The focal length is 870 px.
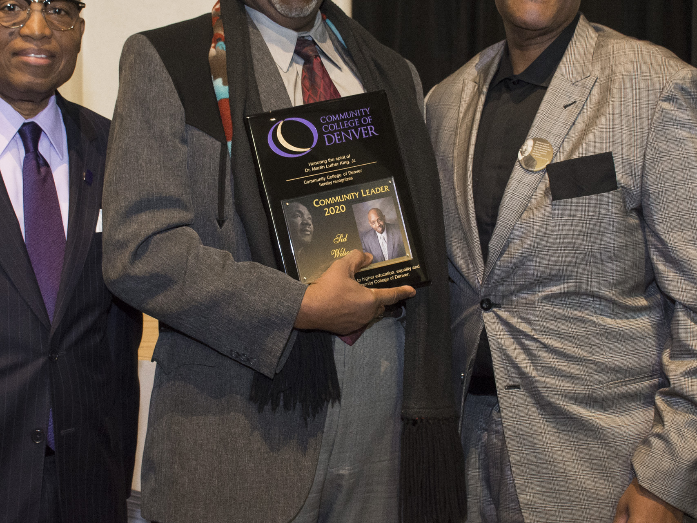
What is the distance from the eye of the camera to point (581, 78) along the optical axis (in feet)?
5.01

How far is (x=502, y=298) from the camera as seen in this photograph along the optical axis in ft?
4.97

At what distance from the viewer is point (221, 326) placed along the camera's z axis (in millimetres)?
1273

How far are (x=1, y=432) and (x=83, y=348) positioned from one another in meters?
0.18

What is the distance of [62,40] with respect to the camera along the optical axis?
1468 mm

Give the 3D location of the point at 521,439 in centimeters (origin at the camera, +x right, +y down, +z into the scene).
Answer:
(29, 30, 149)

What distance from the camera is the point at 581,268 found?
1.46 m

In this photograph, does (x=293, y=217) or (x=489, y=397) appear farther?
(x=489, y=397)

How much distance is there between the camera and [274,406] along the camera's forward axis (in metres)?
1.35

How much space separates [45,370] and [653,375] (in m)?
1.01

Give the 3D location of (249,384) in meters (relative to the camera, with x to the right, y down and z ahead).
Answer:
(-0.16, 0.19, 1.37)

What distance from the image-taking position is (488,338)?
1.51m

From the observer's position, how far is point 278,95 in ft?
4.67

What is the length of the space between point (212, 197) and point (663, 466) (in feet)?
2.70

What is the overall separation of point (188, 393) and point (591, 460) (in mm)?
679

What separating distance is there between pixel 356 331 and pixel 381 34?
3.63m

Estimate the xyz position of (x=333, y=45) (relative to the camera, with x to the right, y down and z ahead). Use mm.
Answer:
(-28, -398, 1590)

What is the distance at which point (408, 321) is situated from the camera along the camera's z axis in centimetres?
147

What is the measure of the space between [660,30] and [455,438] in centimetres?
406

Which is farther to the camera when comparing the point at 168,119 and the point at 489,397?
the point at 489,397
